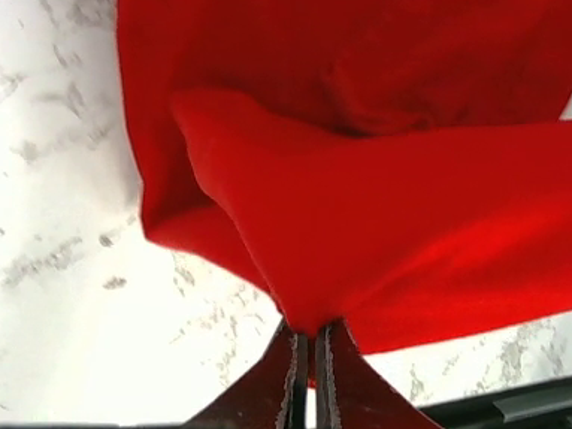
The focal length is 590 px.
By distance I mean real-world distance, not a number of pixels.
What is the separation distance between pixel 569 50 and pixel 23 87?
0.911 feet

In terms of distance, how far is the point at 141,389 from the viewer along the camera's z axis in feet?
1.105

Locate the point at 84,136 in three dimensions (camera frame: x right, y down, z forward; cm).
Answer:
(-8.5, -3.2, 25.3)

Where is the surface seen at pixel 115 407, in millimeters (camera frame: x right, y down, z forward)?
(-98, 111, 336)

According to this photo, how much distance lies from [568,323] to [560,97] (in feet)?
0.830

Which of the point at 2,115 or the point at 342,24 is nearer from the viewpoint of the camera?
the point at 2,115

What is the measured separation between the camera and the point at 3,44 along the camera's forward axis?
22.5cm

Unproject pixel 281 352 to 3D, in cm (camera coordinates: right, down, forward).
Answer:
(-0.1, 2.5, 10.7)

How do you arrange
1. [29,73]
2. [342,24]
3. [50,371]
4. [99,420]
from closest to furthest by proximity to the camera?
[29,73] → [342,24] → [50,371] → [99,420]

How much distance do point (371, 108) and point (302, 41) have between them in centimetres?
4.8

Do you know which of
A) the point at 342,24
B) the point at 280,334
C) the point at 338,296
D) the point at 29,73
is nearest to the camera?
the point at 280,334

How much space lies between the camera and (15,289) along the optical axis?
275mm

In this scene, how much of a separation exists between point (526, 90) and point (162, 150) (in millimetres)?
203

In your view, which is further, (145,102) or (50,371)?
(50,371)

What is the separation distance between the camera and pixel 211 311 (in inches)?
12.96

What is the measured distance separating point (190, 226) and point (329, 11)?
11.3 cm

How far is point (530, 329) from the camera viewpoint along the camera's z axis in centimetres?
48.2

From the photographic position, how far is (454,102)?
1.004 feet

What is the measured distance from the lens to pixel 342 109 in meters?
0.281

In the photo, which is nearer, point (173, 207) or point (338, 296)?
point (338, 296)

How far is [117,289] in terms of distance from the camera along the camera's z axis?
29.7 cm

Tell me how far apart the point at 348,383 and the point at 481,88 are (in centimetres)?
25.7

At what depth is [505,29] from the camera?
0.300 metres
